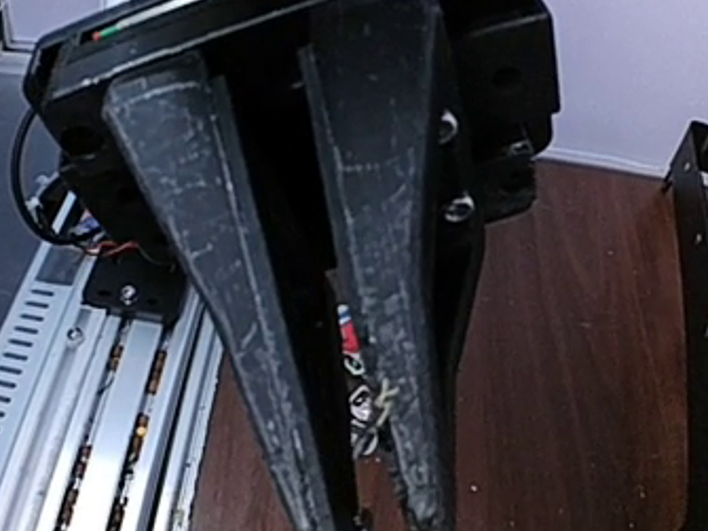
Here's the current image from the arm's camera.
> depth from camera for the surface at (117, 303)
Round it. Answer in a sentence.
The distance between the lens and the surface at (117, 303) is 47cm.
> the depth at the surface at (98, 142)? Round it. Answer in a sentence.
Relative to the camera, the surface at (98, 142) sits at a depth of 12cm.
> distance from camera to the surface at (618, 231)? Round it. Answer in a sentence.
The z-distance from the camera to the surface at (618, 231) is 59cm.
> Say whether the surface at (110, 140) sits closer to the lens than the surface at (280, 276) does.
no
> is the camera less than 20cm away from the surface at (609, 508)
no
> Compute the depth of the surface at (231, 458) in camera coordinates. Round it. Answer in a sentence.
In camera coordinates, the surface at (231, 458) has a depth of 42cm.
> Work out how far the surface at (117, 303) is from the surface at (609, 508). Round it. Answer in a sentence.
The estimated distance from the surface at (609, 508) to the surface at (117, 303) is 35cm.
